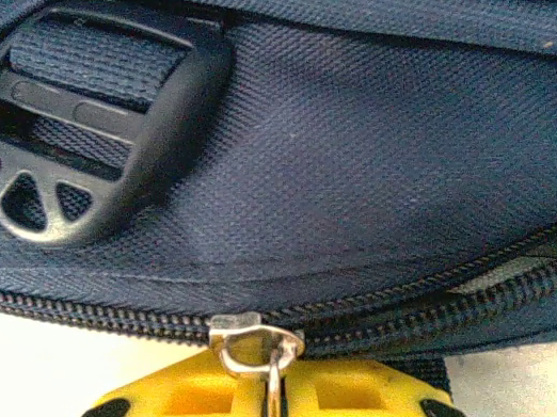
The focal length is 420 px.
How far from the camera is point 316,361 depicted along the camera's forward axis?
0.075 meters

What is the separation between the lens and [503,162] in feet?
0.235

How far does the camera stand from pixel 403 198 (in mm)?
72

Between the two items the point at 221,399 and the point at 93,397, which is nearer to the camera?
the point at 221,399

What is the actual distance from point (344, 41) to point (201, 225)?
0.124 ft

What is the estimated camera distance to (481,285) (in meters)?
0.076

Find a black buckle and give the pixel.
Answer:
[82, 126]

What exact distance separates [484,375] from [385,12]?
8.5 cm

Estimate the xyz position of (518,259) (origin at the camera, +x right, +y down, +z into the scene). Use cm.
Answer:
(4.3, 0.9, 7.5)

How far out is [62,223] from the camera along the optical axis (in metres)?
0.061

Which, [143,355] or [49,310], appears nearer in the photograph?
[49,310]

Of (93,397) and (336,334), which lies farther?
(93,397)

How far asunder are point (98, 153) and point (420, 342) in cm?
6.2

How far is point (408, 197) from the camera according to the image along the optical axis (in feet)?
0.236

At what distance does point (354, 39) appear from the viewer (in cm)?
6.8

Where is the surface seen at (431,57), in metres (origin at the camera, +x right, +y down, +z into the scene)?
(0.026, -0.026, 0.070)

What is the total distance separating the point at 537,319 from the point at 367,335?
0.102ft

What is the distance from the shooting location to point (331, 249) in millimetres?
71
